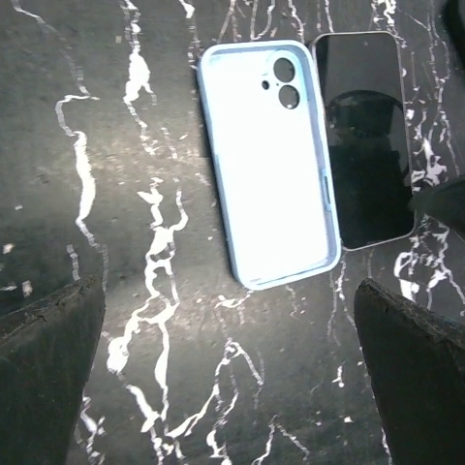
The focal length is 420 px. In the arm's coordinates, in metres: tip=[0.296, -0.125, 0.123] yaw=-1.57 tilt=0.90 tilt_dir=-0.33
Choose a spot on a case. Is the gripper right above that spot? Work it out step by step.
Case: at (272, 161)
Where the gripper would land: (160, 257)
Error right in the picture ≈ 0.072 m
Error up in the picture ≈ 0.061 m
Picture right, in the arm's axes = (cos(yaw), sin(yaw)) = (cos(-1.57), sin(-1.57)) = (0.001, -1.000)
Picture up, in the arm's axes = (-sin(yaw), cos(yaw)) = (1.000, 0.001)
Move = error right * picture right + error up * picture up = 0.072 * (0.001, -1.000) + 0.061 * (1.000, 0.001) = (0.061, -0.072) m
New position = tip + move = (0.296, -0.125) + (0.061, -0.072) = (0.357, -0.197) m
Length of the move = sqrt(0.061^2 + (-0.072)^2) = 0.094 m
Lined up (within 0.02 m)? 0.094 >= 0.02, so no
